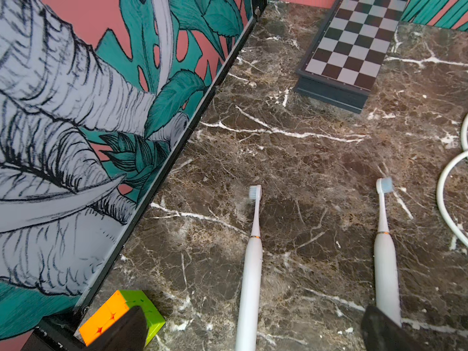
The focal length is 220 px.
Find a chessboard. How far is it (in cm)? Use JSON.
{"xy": [341, 62], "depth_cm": 37.5}
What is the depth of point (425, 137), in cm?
35.0
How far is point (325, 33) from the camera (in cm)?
40.4
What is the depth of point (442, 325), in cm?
26.0
